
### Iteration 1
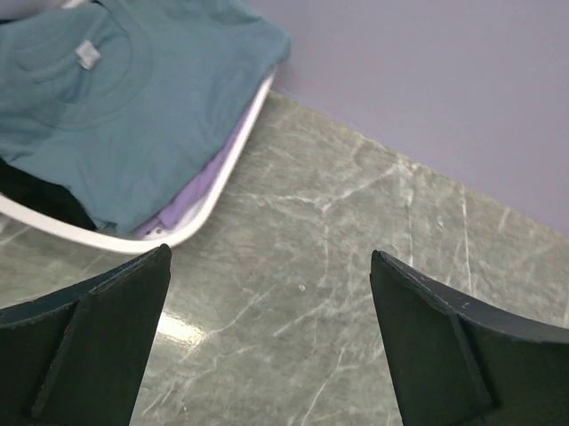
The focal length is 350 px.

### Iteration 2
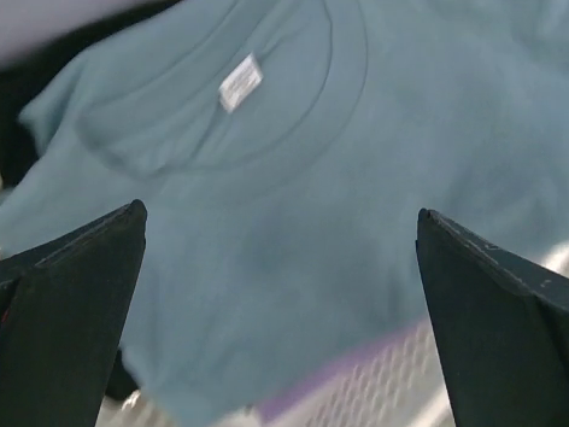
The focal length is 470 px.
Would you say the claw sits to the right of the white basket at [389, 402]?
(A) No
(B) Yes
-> A
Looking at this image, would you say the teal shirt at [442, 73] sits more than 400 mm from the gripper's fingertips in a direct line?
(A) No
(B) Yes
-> A
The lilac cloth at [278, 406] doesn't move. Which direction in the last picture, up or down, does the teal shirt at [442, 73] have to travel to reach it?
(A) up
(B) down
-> B
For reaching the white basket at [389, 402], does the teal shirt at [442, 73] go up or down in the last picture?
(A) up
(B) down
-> B
